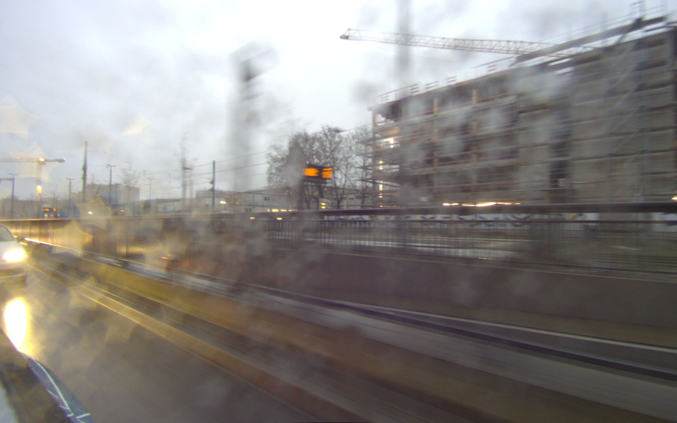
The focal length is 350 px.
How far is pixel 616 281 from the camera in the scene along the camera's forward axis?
245 inches

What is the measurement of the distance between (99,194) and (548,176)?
4783 centimetres

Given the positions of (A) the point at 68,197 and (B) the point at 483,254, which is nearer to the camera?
(B) the point at 483,254

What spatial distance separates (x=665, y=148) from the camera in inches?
1255

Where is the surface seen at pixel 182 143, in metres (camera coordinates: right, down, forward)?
(-9.00, -3.87, 21.00)

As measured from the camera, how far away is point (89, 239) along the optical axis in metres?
8.92

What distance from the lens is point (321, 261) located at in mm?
11112

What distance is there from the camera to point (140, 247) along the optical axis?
6747mm

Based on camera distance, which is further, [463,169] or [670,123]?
[463,169]

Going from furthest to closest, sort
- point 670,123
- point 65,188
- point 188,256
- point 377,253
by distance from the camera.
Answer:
point 65,188 → point 670,123 → point 188,256 → point 377,253

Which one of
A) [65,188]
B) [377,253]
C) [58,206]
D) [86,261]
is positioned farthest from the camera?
[58,206]

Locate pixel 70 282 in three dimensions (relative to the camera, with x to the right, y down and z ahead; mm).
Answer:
(-5777, 1532, 7727)

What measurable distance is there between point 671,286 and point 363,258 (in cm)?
635

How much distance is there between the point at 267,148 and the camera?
6601 centimetres

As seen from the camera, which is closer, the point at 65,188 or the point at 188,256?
the point at 188,256

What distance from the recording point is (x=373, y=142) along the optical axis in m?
56.5

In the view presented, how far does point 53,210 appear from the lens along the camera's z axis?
4833 cm

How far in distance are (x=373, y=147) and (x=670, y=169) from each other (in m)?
34.8

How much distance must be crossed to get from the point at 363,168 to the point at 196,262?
4124 cm

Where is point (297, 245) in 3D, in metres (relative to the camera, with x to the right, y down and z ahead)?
(-1.26, 1.20, 12.16)

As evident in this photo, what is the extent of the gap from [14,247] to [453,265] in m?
11.2

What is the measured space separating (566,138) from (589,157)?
2.89 meters

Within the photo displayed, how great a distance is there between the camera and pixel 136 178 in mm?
28051
